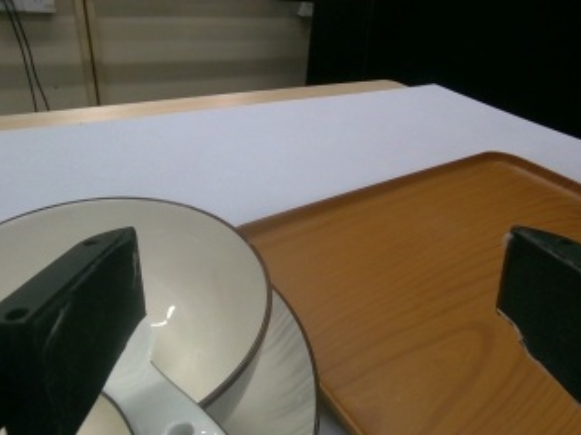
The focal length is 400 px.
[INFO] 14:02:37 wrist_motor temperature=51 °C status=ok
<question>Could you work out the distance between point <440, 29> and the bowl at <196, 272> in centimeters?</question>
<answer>Just about 141 centimeters.</answer>
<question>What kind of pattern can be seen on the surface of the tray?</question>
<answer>The tray has a wood-grain pattern.</answer>
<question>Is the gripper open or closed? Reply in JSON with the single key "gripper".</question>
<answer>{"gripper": "open"}</answer>
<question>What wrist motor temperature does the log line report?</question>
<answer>The log line reports a wrist motor temperature of 51 °C.</answer>
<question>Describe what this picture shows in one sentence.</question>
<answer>Two dark gripper jaws reach over a white tabletop holding pale dishes with dark rims, a white spoon-like utensil and a brown tray.</answer>
